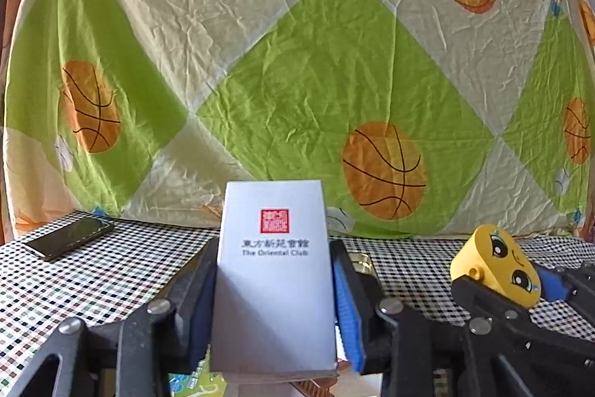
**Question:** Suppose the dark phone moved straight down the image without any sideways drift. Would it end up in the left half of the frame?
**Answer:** Yes.

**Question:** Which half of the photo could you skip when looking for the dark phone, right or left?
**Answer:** Right.

